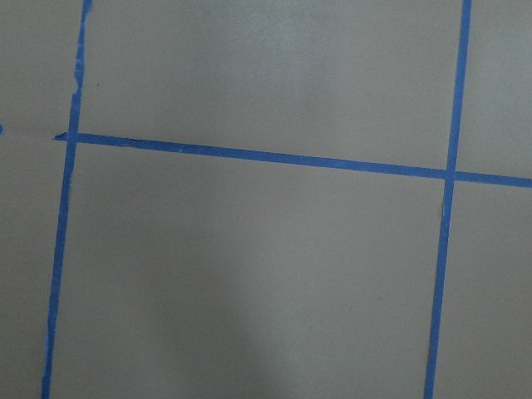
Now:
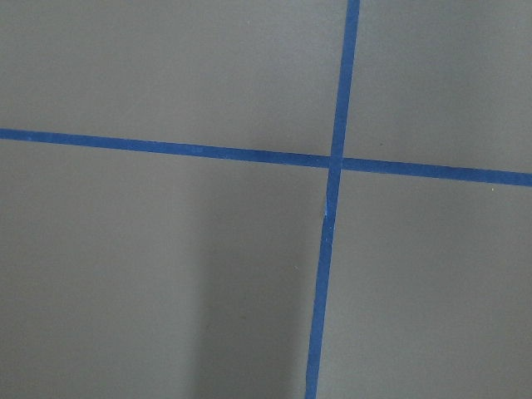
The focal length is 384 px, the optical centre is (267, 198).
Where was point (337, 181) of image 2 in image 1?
[451, 189]
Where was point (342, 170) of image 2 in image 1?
[455, 181]
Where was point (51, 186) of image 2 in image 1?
[203, 193]
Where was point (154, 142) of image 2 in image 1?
[301, 156]
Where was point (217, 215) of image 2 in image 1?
[357, 217]
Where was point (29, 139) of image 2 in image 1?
[180, 150]
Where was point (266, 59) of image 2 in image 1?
[396, 91]
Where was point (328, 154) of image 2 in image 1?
[444, 168]
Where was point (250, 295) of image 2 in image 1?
[385, 280]
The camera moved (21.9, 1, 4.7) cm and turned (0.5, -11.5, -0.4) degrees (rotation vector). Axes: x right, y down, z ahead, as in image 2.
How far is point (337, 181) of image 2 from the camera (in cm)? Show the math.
Same point in image 1: (451, 189)
Lens distortion: small
With the camera's turn undone = (451, 189) rotated by (-0.5, 11.5, 0.4) degrees = (557, 193)
Disparity in x = 557 - 337 = 220 px
Pixels from centre = 557 - 267 = 290 px
Depth = (focal length * move right - pixels from centre * move ahead) / disparity = (384 * 21.9 - 290 * 4.7) / 220 = (8409.6 - 1363) / 220 = 7046.6 / 220 = 32.0 cm
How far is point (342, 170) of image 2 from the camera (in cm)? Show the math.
Same point in image 1: (455, 181)
Lens distortion: small
With the camera's turn undone = (455, 181) rotated by (-0.5, 11.5, 0.4) degrees = (563, 184)
Disparity in x = 563 - 342 = 221 px
Pixels from centre = 563 - 267 = 296 px
Depth = (focal length * move right - pixels from centre * move ahead) / disparity = (384 * 21.9 - 296 * 4.7) / 221 = (8409.6 - 1391.2) / 221 = 7018.4 / 221 = 31.8 cm
